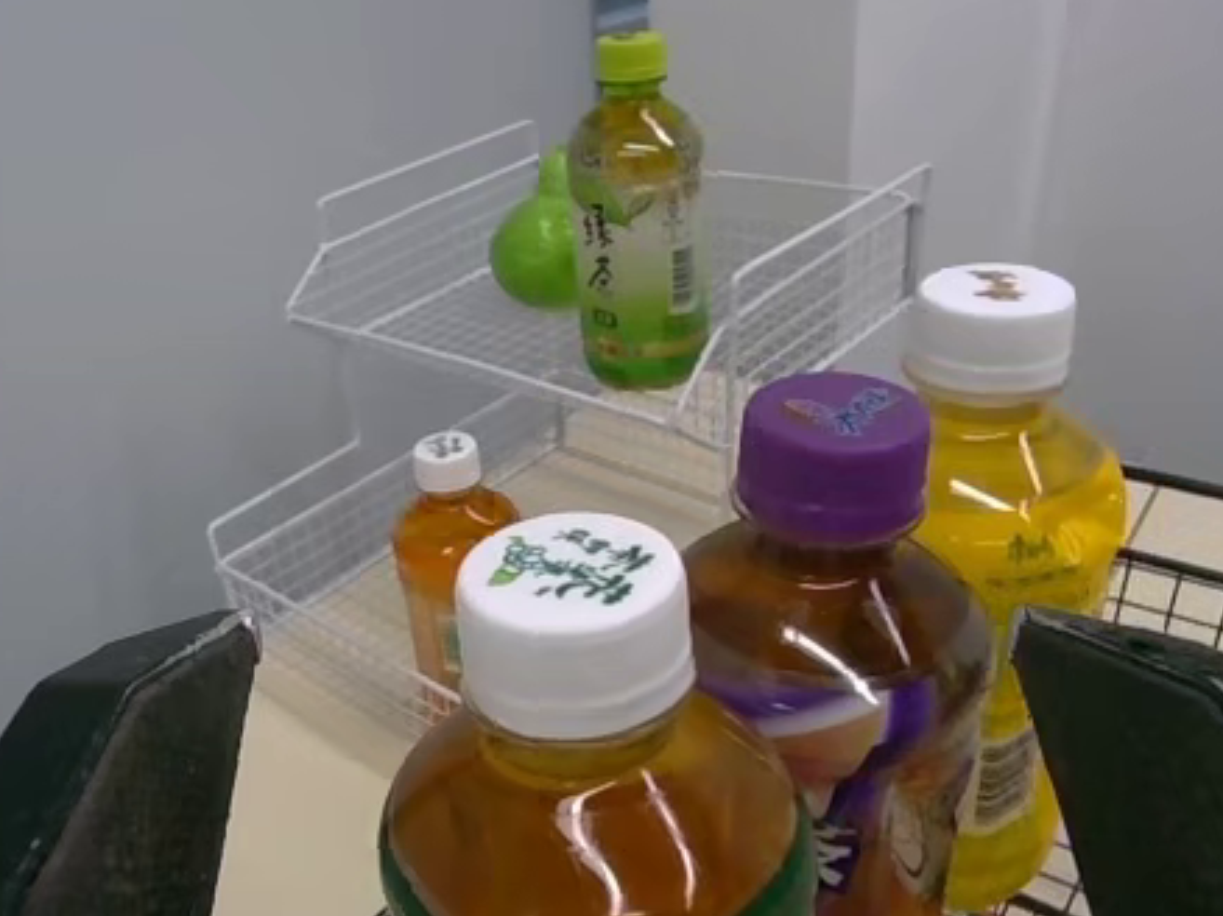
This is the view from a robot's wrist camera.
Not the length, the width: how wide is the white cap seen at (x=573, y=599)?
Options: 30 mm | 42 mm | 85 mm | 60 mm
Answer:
30 mm
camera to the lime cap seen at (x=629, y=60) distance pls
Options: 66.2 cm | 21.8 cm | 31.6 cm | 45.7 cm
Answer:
45.7 cm
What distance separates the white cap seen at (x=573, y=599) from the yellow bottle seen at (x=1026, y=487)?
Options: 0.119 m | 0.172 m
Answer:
0.119 m
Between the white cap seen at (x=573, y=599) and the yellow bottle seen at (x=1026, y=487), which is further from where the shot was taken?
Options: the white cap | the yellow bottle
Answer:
the yellow bottle
